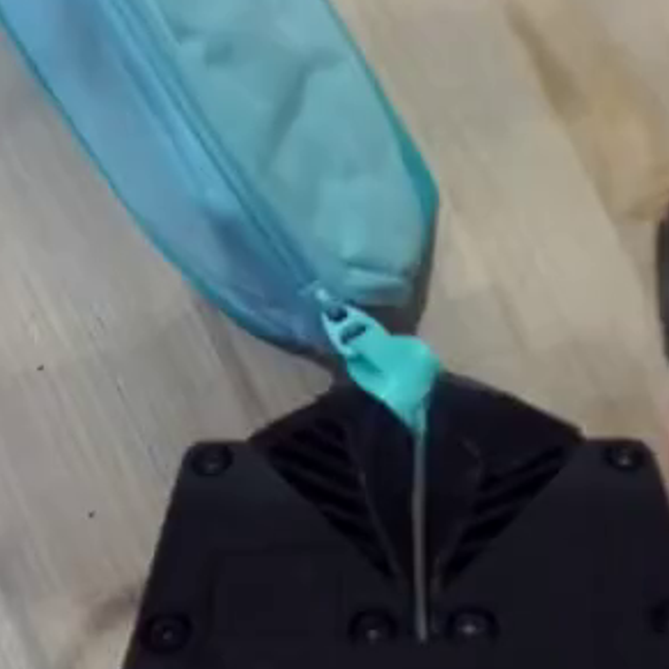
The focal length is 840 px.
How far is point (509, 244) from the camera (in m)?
0.280
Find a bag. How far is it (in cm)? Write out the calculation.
Pixel: (175, 26)
Endpoints: (102, 170), (337, 16)
Span in pixels = √((337 − 102)² + (170 − 16)²) = 281 px
Real span ≈ 8.1 cm
Distance = focal length × real span ÷ span in pixels = 840 × 8.1 ÷ 281 = 24.2 cm
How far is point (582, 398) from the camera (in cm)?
27.6
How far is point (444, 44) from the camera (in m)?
0.286
